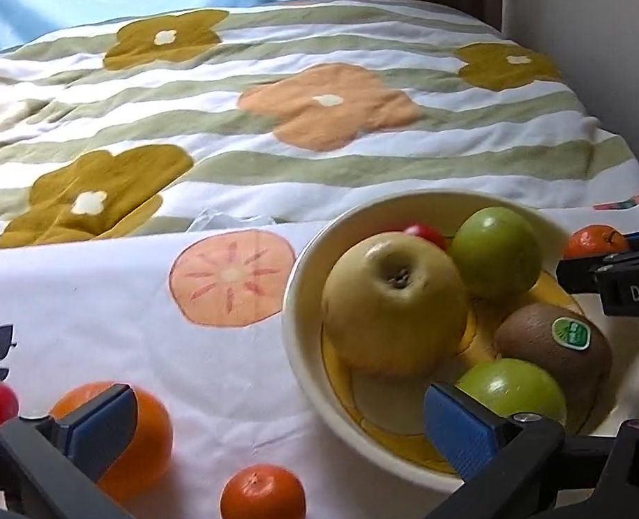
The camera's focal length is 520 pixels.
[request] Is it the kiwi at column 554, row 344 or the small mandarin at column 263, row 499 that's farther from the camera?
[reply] the kiwi
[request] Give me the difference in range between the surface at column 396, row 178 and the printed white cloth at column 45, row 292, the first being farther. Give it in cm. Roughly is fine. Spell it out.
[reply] thirty-eight centimetres
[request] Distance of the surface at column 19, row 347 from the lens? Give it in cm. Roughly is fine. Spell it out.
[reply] twenty-eight centimetres
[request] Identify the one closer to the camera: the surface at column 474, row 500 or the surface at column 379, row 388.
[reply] the surface at column 474, row 500
